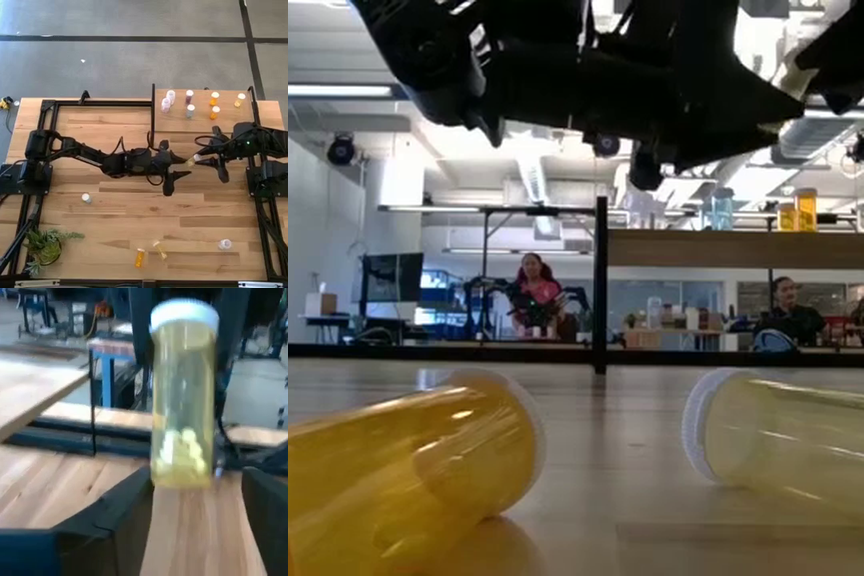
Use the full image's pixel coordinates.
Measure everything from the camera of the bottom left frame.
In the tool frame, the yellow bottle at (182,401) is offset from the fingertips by 0.9 cm left, 3.4 cm up and 0.4 cm back.
